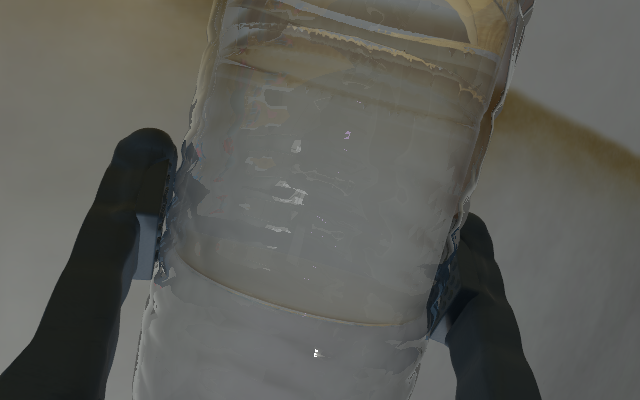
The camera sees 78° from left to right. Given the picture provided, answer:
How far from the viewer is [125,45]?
302 mm

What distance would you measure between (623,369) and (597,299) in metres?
0.303

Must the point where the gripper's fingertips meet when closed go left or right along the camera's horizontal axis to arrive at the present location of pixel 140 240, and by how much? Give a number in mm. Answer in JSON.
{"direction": "left", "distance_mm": 40}

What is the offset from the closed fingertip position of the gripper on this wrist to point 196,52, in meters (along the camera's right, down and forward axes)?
(-0.099, -0.125, 0.193)

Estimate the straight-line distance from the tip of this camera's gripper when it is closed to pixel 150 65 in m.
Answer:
0.247

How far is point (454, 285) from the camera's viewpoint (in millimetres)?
108

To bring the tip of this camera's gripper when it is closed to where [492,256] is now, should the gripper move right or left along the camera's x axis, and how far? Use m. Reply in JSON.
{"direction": "right", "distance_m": 0.058}

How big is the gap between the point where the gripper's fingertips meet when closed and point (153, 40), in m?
0.252

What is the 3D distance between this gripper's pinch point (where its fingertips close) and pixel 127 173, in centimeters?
5.8

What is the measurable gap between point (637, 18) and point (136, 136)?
0.829 metres

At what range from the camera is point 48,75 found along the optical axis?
0.929 feet

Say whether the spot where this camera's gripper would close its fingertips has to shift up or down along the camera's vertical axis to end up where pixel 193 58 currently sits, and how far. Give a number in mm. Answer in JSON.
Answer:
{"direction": "up", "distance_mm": 120}

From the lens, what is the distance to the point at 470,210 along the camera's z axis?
1.782 feet

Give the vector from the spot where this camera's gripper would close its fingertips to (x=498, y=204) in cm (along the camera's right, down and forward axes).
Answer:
(26.1, 0.4, 43.5)

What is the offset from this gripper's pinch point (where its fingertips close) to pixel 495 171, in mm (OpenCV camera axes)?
(248, -43, 416)

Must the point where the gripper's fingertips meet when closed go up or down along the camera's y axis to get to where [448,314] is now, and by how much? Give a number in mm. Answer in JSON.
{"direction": "down", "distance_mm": 29}

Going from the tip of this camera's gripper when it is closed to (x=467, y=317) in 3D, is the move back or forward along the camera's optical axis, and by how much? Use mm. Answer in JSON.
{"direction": "back", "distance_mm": 31}

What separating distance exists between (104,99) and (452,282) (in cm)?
29.6

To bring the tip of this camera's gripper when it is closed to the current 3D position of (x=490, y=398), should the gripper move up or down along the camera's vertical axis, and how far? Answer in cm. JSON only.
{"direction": "down", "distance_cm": 3.8}

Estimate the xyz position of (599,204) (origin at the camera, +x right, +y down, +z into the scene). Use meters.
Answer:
(0.505, 0.008, 0.716)
